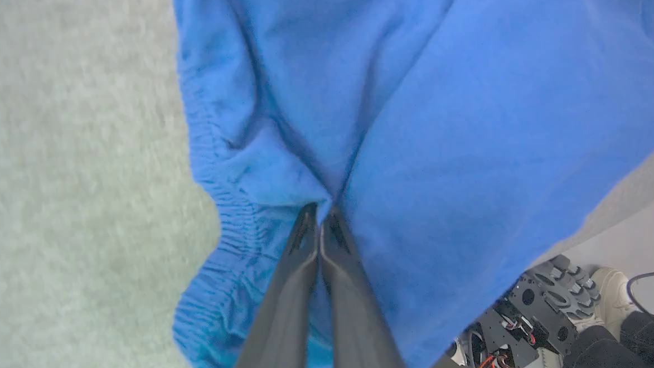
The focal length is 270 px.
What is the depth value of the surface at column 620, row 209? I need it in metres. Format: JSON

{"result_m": 0.18}

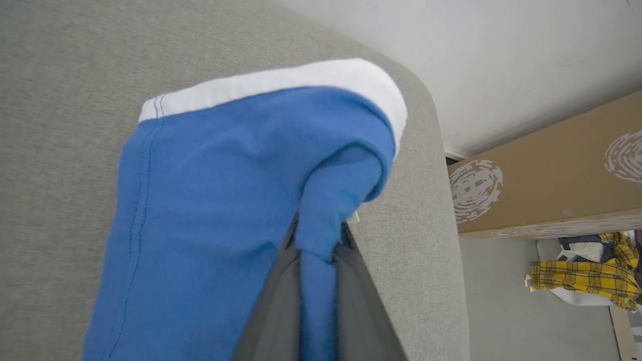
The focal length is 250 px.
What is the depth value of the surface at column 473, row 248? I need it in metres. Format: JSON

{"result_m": 0.87}

